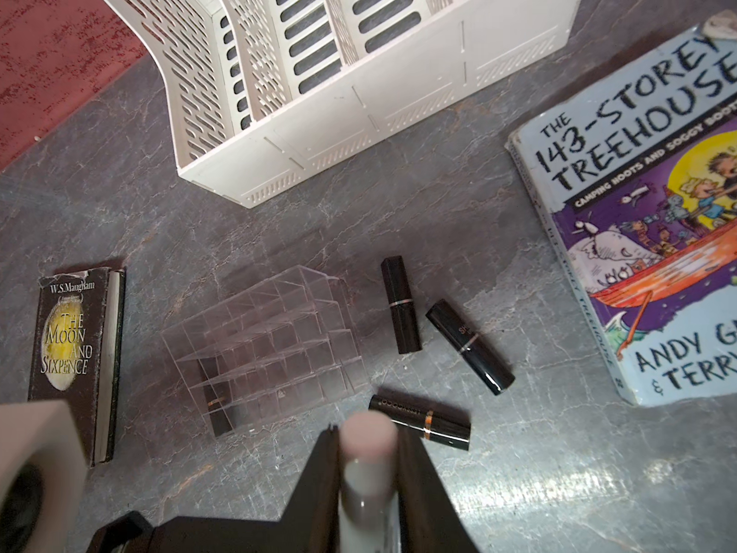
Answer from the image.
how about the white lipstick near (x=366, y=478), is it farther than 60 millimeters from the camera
yes
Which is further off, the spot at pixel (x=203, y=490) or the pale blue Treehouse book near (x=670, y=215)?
the spot at pixel (x=203, y=490)
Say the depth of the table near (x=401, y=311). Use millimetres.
256 millimeters
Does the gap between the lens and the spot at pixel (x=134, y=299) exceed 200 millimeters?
yes
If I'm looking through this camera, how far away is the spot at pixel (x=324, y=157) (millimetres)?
295 millimeters
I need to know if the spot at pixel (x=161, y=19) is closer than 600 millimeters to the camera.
yes
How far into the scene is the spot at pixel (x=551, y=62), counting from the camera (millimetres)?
254 millimeters
